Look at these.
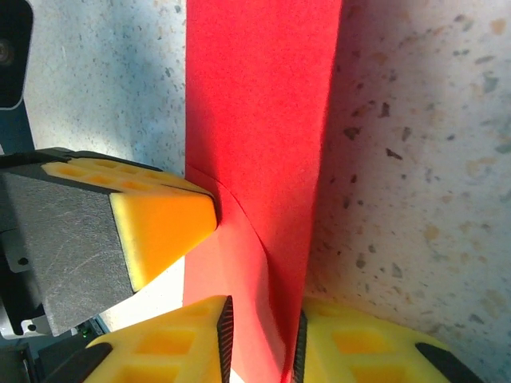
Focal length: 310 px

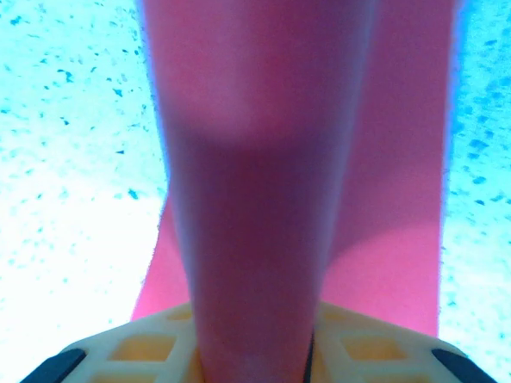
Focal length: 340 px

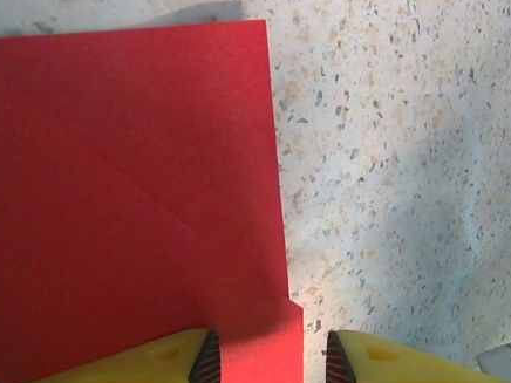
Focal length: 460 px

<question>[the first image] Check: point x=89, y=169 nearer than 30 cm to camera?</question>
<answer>Yes</answer>
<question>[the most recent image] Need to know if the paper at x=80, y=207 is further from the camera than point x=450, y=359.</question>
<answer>No</answer>
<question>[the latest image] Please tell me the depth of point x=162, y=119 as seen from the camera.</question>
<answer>The camera is separated from point x=162, y=119 by 7.8 cm.</answer>
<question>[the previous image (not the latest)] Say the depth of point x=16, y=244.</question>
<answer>From the lens, point x=16, y=244 is about 13.4 cm away.</answer>
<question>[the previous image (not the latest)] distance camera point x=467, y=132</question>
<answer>Point x=467, y=132 appears at a camera distance of 11.0 cm.</answer>
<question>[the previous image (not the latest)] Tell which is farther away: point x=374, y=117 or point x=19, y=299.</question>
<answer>Comparing how far point x=374, y=117 and point x=19, y=299 are from the camera, the farther is point x=19, y=299.</answer>
